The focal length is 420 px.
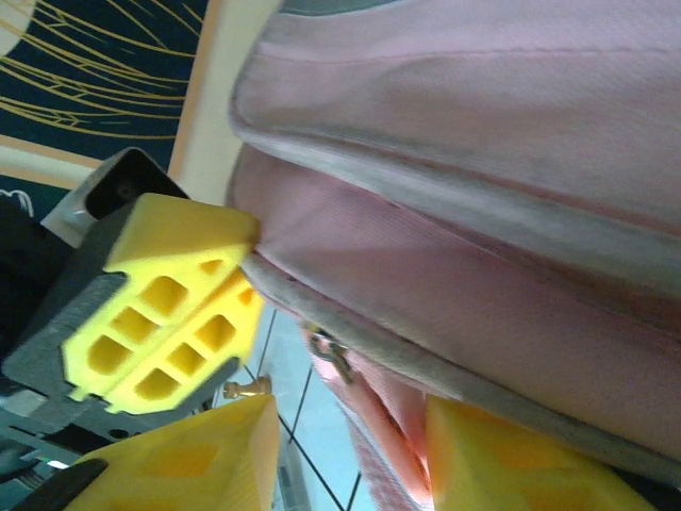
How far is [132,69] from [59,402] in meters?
0.490

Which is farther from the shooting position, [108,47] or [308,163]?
[108,47]

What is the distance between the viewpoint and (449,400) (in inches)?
3.25

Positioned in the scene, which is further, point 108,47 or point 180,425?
point 108,47

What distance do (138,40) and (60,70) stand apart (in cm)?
9.2

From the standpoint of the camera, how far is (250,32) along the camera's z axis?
0.539 m

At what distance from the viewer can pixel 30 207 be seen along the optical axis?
1.569 feet

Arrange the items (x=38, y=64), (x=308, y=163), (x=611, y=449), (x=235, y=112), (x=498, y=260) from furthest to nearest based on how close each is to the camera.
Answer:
(x=38, y=64) > (x=235, y=112) > (x=308, y=163) > (x=498, y=260) > (x=611, y=449)

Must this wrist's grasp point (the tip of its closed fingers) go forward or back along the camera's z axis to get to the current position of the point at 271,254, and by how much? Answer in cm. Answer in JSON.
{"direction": "forward", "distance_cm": 2.1}

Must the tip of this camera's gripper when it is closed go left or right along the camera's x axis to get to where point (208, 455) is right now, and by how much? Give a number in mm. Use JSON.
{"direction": "left", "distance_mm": 24}

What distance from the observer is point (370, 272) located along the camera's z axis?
3.77 inches

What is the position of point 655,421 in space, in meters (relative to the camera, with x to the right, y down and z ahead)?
(0.047, 0.024, 0.061)

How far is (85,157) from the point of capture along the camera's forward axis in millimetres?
491

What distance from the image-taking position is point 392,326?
0.088 meters

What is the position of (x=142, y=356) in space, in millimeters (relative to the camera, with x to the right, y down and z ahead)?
(-55, 27, 116)

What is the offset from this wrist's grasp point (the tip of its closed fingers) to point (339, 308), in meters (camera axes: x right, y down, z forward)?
(-0.002, -0.024, 0.002)

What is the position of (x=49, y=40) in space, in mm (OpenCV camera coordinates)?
(-312, -235, 447)

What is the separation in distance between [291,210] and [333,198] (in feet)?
0.051

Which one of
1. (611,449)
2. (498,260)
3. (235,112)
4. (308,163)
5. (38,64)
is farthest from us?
(38,64)

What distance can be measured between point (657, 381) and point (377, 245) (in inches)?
2.23

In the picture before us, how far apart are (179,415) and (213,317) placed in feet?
0.112

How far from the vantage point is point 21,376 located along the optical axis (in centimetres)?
10.6

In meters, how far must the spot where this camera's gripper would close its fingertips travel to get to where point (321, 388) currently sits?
0.285

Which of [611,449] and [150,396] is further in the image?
[150,396]

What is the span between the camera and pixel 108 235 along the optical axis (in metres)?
0.119

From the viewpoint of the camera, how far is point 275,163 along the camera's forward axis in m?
0.134

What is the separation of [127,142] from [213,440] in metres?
0.528
